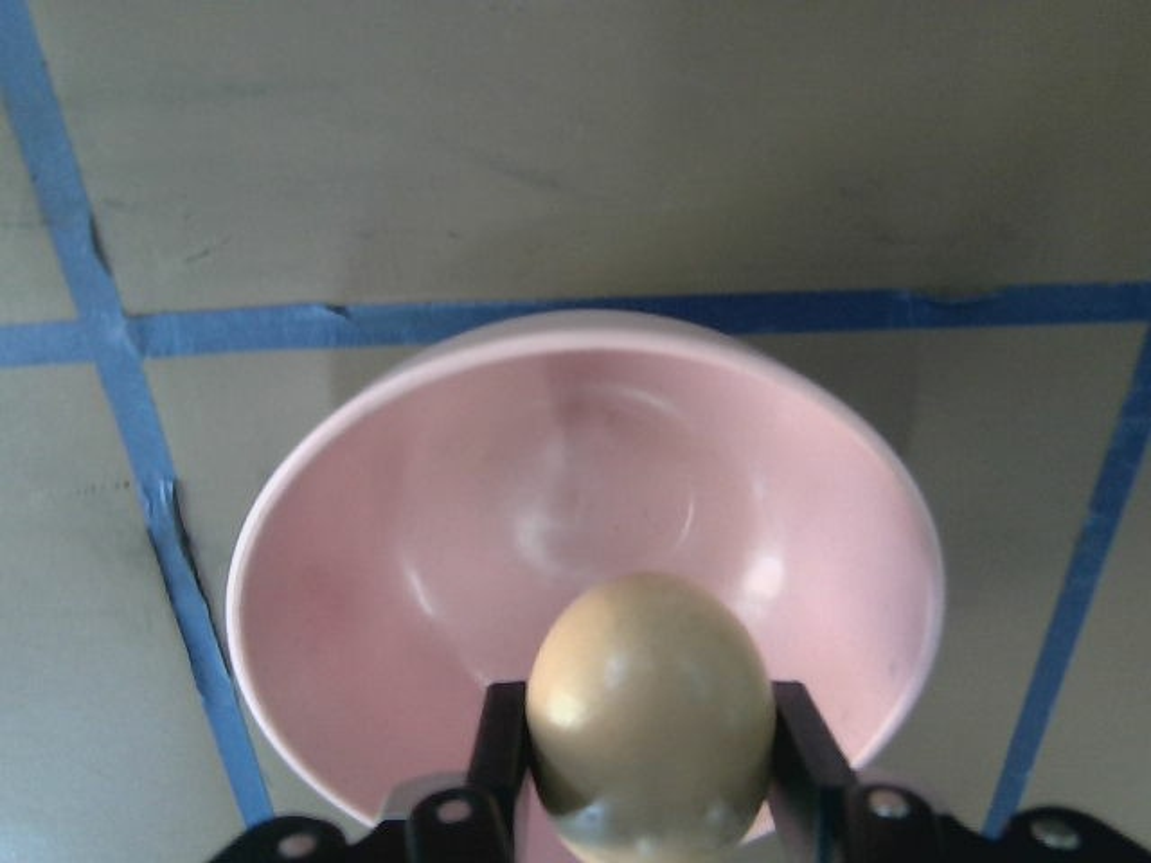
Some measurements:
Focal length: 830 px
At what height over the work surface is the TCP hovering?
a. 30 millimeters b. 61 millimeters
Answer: b
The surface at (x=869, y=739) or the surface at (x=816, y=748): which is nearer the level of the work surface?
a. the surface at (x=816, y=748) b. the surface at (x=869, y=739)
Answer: b
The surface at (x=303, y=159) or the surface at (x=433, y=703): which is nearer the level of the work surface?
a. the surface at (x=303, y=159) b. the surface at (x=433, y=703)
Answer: a
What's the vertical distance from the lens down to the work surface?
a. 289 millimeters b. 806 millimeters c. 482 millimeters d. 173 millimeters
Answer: d
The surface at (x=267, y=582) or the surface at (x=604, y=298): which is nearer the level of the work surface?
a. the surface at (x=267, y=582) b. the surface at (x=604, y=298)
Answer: b
